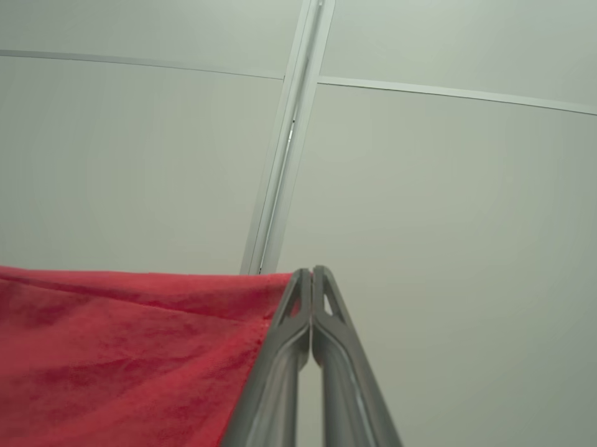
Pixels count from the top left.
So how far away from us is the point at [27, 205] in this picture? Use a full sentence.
From where the picture was taken, the point at [27, 205] is about 30.2 inches away.

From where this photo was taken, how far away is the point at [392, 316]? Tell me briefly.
The point at [392, 316] sits 22.6 inches from the camera.

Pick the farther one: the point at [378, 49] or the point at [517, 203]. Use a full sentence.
In terms of distance to the camera, between the point at [378, 49] and the point at [517, 203] the larger belongs to the point at [378, 49].

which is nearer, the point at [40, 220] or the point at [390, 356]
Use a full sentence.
Comparing how far the point at [40, 220] and the point at [390, 356] are from the camera, the nearer is the point at [390, 356].

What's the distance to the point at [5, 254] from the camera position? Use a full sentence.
The distance between the lens and the point at [5, 254] is 29.2 inches.

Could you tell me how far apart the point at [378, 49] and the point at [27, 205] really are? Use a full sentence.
The distance separating the point at [378, 49] and the point at [27, 205] is roughly 36.3 inches.

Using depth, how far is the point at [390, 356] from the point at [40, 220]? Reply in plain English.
Straight-line distance, the point at [390, 356] to the point at [40, 220]: 34.0 inches.

